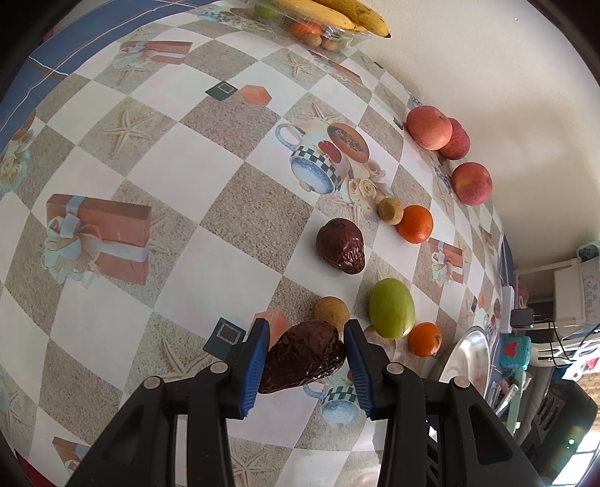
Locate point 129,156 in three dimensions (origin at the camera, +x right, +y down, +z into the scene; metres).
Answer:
(-0.121, -0.075, 0.112)

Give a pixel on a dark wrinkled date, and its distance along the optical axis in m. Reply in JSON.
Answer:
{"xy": [303, 356], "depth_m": 0.101}

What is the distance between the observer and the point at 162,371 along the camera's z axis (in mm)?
110

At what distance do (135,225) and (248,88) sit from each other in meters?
0.153

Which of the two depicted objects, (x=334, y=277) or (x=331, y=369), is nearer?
(x=331, y=369)

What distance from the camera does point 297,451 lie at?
5.46 inches

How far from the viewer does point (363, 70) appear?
262 millimetres

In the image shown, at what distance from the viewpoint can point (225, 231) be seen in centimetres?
14.1

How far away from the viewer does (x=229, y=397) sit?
0.065 metres

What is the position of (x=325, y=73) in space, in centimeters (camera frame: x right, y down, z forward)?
(2.6, -23.2, 20.9)

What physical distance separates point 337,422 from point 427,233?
19.2 cm

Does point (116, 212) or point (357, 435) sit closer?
point (116, 212)

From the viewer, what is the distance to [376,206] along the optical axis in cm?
21.0

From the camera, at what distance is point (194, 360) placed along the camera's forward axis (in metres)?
0.120

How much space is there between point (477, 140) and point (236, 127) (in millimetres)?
480

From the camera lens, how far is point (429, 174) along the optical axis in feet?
0.881

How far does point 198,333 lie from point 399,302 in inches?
5.56

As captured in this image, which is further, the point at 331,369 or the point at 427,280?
the point at 427,280
